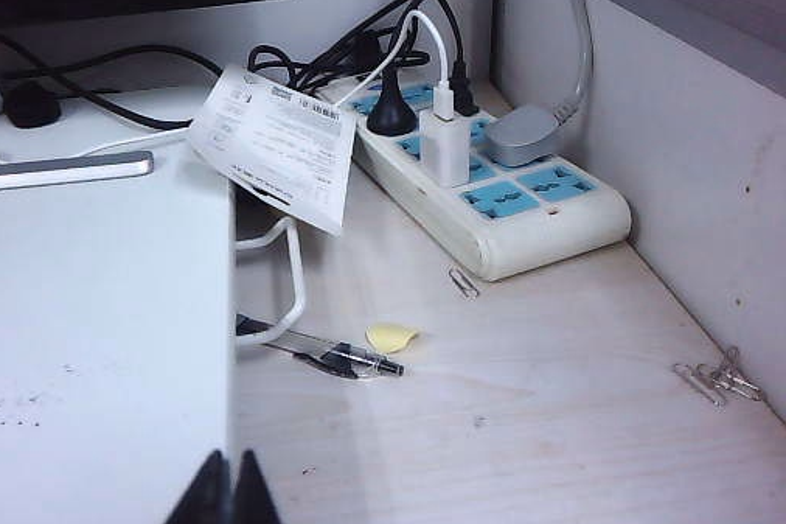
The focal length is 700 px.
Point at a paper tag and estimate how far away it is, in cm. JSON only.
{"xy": [277, 146], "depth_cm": 44.9}
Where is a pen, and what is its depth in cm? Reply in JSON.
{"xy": [330, 356], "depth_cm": 35.8}
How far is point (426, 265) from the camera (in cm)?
42.4
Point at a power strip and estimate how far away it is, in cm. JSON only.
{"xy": [493, 182], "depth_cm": 43.0}
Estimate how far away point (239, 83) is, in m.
0.51
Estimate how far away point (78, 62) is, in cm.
60.2
